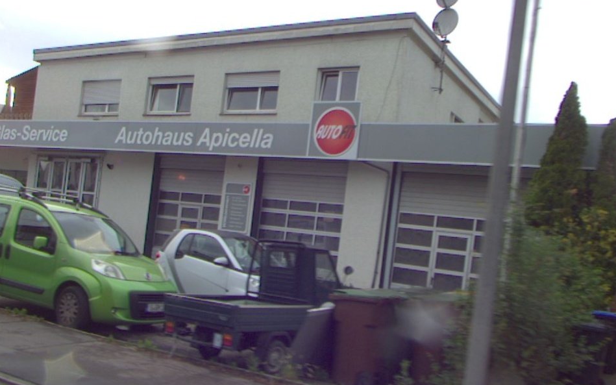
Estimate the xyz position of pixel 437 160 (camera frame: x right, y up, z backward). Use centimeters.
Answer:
(308, 74, -1562)

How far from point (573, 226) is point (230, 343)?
290 inches

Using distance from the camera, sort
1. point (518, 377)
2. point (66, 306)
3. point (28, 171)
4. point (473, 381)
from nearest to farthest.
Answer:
point (473, 381)
point (518, 377)
point (66, 306)
point (28, 171)

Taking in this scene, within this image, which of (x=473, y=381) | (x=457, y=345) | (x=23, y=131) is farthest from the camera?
(x=23, y=131)

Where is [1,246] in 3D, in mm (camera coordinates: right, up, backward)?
(-4558, -765, -9313)

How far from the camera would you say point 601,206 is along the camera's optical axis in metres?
13.2

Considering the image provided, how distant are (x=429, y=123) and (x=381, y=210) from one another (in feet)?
11.6

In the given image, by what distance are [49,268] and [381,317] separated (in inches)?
189

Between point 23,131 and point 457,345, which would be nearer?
point 457,345

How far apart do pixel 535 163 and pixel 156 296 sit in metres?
9.29

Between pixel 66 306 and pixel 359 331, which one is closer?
pixel 359 331

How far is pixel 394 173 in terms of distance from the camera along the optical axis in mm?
16914

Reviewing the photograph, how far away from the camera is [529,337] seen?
694 centimetres

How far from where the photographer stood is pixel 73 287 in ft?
28.9

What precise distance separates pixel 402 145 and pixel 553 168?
3882 millimetres

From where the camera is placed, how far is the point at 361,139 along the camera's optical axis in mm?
16615

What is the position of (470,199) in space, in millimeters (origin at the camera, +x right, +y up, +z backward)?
(3993, -193, -16025)

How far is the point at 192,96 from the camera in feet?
80.5

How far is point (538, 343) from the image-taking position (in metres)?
6.62

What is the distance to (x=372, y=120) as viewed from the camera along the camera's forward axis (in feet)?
57.1

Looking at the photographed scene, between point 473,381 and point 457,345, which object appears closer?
point 473,381

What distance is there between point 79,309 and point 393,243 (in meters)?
9.87

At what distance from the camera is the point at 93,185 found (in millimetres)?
27082
